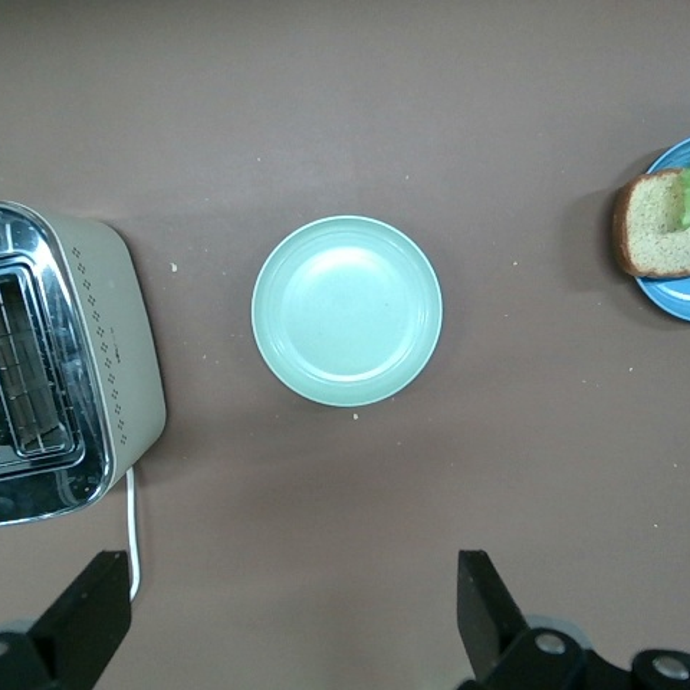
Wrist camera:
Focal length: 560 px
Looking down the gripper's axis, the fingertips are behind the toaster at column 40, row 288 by 25.7 centimetres.
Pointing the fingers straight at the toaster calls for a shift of 20.7 centimetres to the left and 8.7 centimetres up.
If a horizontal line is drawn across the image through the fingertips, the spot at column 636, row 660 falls below it.
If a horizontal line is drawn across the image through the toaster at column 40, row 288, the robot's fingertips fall below it.
